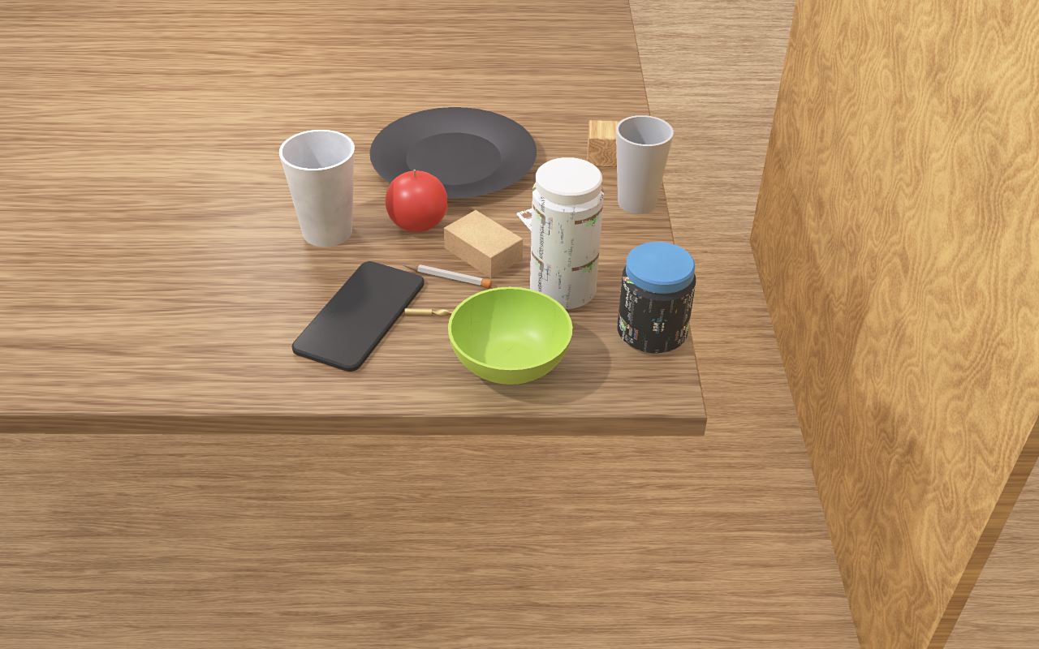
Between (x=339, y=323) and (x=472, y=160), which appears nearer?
(x=339, y=323)

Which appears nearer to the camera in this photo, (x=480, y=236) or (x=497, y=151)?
(x=480, y=236)

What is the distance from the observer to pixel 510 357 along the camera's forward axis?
3.640 ft

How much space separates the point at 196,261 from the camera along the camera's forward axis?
1224 millimetres

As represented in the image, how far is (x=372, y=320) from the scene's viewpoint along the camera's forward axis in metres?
1.14

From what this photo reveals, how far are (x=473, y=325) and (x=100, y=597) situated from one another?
0.85 m

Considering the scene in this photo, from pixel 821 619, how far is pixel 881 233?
568 millimetres

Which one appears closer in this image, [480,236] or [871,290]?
[480,236]

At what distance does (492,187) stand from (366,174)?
6.49 inches

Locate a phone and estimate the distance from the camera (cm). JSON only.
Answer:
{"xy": [358, 316], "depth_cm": 114.6}

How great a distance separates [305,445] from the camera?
183.1 centimetres

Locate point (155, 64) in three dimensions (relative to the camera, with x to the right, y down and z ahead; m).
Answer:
(-0.520, -0.371, 1.558)

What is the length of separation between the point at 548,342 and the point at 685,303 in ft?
0.47

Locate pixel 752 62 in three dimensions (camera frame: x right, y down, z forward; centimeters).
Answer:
(60.8, -68.2, 284.5)

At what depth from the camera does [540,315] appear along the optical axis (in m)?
1.13

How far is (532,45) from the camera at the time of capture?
1616 mm

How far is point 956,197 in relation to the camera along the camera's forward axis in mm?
1237

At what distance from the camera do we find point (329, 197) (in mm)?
1196

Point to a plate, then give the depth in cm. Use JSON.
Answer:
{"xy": [455, 149], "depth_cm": 139.6}
